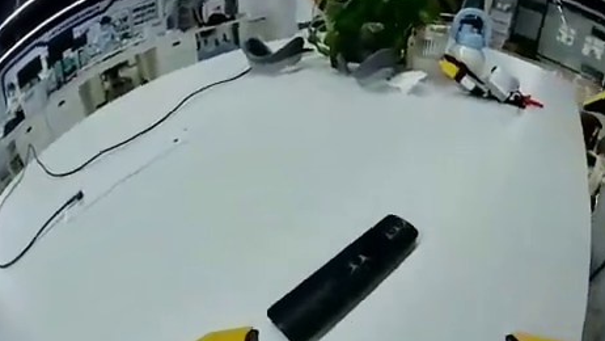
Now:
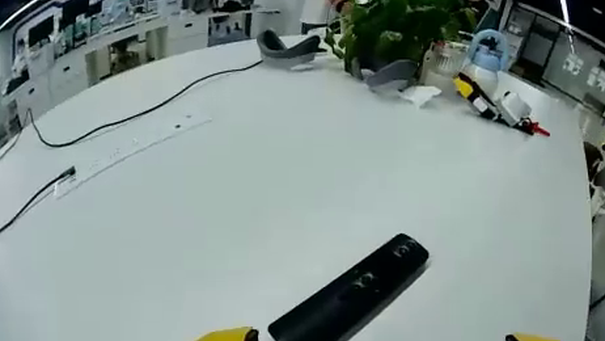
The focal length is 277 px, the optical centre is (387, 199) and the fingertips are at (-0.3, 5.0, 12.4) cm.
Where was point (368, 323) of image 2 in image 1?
[363, 299]
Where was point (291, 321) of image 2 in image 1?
[288, 305]
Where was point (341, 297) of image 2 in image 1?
[335, 278]
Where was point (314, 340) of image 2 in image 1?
[311, 320]
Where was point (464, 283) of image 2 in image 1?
[456, 259]
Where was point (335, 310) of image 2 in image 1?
[330, 291]
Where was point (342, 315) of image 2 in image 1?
[337, 295]
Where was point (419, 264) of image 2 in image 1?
[410, 241]
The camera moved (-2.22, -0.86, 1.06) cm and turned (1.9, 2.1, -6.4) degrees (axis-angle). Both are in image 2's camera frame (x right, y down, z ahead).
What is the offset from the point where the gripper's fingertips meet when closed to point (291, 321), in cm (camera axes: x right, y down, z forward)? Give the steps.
Match in image 1: (288, 305)
Lens distortion: large, but it has little effect on this depth
With the camera's turn undone = (288, 305) rotated by (-1.9, -2.1, 6.4) degrees = (263, 305)
Parallax in x = 263 - 291 = -28 px
Pixels from centre = 263 - 387 = -124 px
Depth = (focal length * move right - pixels from centre * move ahead) / parallax = (277 * (-2.22) - (-124) * 1.06) / (-28) = (-614.94 - (-131.44)) / (-28) = -483.5 / (-28) = 17.3 cm
Right of the camera ≈ -6.8 cm
Down from the camera ≈ 8.6 cm
Offset = (right, down, depth) - fingertips = (-6.8, 8.6, 17.3) - (-0.3, 5.0, 12.4) = (-6.5, 3.6, 4.9) cm
Would the fingertips close on that exact spot? no
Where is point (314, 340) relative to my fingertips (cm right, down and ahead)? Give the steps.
Match in image 1: (311, 320)
Lens distortion: large, but it has little effect on this depth
With the camera's turn undone = (311, 320) rotated by (-1.9, -2.1, 6.4) degrees = (285, 322)
Parallax in x = 285 - 314 = -29 px
Pixels from centre = 285 - 387 = -102 px
Depth = (focal length * move right - pixels from centre * move ahead) / parallax = (277 * (-2.22) - (-102) * 1.06) / (-29) = (-614.94 - (-108.12)) / (-29) = -506.82 / (-29) = 17.5 cm
Right of the camera ≈ -5.2 cm
Down from the camera ≈ 10.0 cm
Offset = (right, down, depth) - fingertips = (-5.2, 10.0, 17.5) - (-0.3, 5.0, 12.4) = (-4.9, 5.0, 5.1) cm
Would the fingertips close on that exact spot? no
